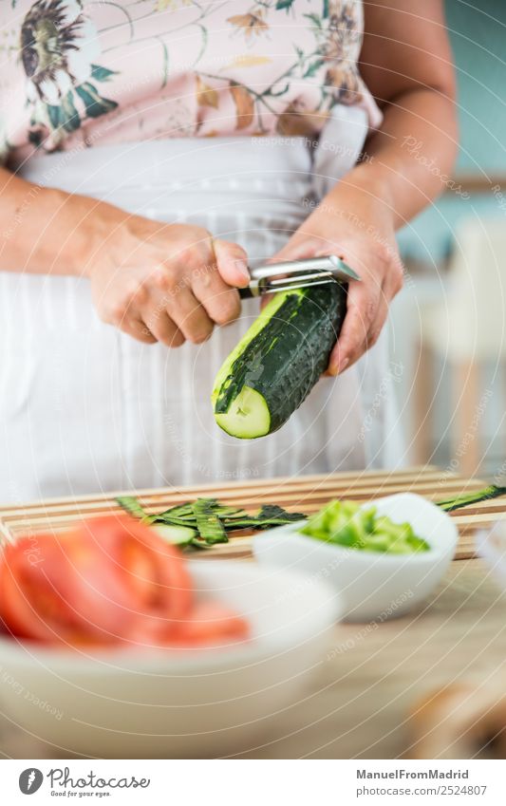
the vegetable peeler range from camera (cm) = 84.6
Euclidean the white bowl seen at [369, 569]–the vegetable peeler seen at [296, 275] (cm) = 23.9
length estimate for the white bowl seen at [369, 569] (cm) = 11.5
